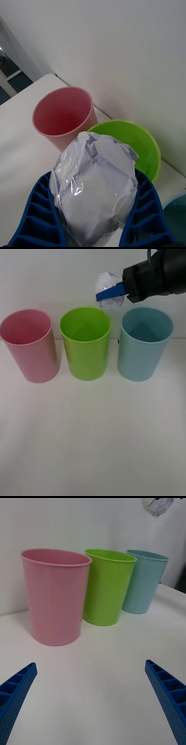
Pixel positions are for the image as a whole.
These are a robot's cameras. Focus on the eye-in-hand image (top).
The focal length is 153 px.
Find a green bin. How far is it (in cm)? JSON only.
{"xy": [143, 144], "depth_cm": 35.1}
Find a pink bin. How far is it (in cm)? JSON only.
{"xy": [62, 113], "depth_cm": 51.3}
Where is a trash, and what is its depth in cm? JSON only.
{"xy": [97, 185], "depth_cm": 9.4}
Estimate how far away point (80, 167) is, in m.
0.098
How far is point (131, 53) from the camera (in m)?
0.316
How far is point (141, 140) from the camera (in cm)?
34.5
